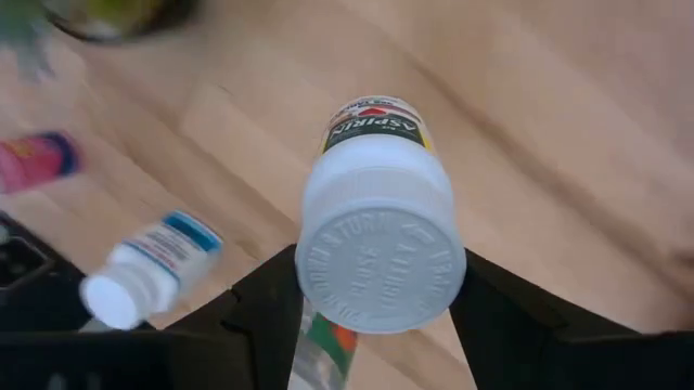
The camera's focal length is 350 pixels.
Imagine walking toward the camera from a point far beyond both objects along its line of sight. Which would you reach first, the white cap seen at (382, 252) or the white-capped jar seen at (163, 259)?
the white-capped jar
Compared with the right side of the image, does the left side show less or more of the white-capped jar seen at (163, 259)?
more
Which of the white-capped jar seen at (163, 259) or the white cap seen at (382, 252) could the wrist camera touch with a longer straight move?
the white-capped jar
